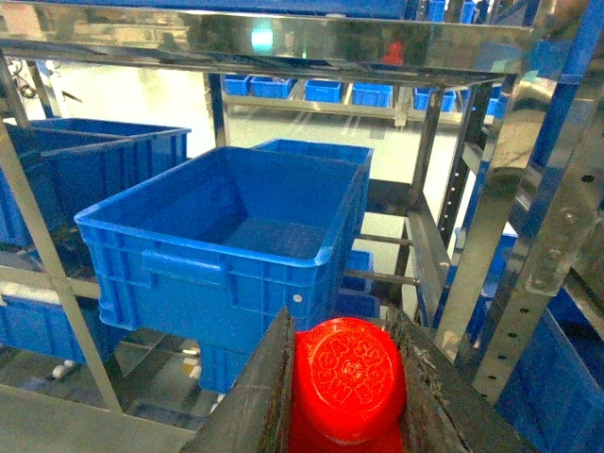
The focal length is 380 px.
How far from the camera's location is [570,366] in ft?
1.87

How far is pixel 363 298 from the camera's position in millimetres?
1098

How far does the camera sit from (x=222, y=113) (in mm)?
1195

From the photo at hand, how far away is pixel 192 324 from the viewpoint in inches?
19.57

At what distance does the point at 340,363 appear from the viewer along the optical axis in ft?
0.27

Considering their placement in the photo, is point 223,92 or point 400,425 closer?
point 400,425

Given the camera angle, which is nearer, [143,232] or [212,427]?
[212,427]

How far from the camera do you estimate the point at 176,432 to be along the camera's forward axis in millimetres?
896

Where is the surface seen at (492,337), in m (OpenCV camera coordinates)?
(0.284, 0.153, 0.575)

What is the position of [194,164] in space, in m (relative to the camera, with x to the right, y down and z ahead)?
(-0.216, -0.141, 0.736)

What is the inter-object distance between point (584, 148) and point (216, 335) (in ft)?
1.58

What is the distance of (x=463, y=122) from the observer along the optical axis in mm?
1029

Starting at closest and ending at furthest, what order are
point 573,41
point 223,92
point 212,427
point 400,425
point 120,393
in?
point 212,427 < point 400,425 < point 573,41 < point 120,393 < point 223,92

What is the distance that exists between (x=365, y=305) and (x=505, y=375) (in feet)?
1.63

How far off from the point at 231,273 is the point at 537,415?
60.5 centimetres

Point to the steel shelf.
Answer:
(284, 39)

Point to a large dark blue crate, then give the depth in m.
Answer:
(227,237), 0.800 m

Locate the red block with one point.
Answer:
(349, 382)

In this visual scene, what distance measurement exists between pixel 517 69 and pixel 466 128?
0.73 meters

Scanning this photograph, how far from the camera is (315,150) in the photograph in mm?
1217
